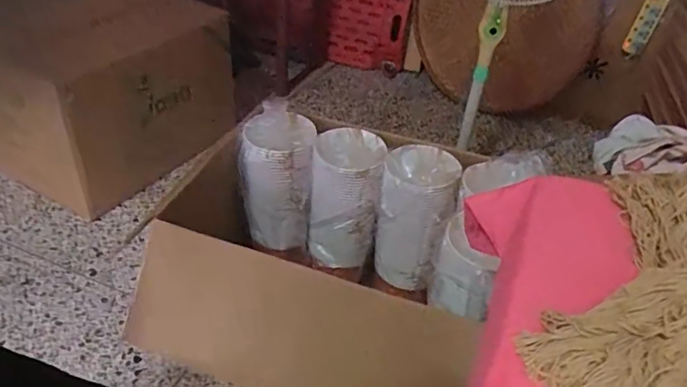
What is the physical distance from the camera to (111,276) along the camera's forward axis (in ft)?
4.757

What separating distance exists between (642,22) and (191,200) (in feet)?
5.818

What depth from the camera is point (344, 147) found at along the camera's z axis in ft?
4.012

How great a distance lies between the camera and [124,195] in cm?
179.0

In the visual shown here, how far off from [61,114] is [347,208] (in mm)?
953

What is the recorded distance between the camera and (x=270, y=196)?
128.2 cm

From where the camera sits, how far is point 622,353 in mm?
407

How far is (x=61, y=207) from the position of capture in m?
1.704

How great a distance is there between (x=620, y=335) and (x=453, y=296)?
604 mm

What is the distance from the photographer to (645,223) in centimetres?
54.8

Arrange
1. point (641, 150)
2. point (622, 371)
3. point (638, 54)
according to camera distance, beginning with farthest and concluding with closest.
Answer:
point (638, 54) → point (641, 150) → point (622, 371)

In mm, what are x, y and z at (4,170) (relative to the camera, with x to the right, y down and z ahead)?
(-1132, -77, 1792)

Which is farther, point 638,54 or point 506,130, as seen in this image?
point 506,130

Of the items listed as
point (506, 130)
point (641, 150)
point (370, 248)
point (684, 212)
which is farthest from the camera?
point (506, 130)

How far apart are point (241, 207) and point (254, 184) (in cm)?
11.8

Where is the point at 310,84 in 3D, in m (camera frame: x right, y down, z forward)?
(-0.150, -0.496, 2.434)

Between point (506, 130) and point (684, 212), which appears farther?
point (506, 130)

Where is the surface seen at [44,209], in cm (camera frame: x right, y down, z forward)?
(-94.8, 5.0, 170.1)

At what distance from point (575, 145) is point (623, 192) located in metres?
1.980

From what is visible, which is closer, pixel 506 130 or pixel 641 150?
pixel 641 150

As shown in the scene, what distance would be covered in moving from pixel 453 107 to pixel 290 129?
110.5 centimetres

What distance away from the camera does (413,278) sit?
1283mm

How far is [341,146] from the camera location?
47.99 inches
